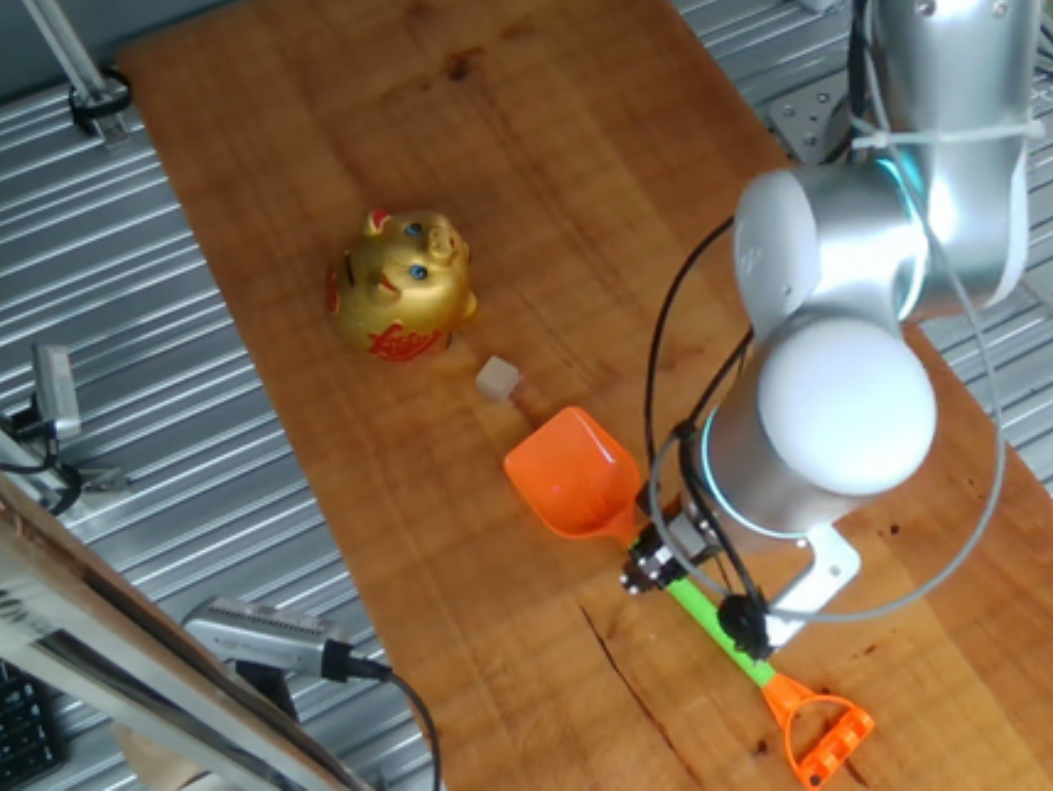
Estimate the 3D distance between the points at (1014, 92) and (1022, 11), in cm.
4.5
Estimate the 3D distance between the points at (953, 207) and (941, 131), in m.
0.045
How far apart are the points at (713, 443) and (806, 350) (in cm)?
13.6
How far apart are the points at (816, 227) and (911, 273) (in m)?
0.058
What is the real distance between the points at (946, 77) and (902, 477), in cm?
22.1
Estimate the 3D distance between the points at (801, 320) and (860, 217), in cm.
10.6
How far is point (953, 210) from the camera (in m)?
0.643
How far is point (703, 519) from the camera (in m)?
0.714
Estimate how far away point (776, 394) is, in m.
0.551
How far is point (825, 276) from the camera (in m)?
0.601
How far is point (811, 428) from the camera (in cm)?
53.5
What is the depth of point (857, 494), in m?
0.573
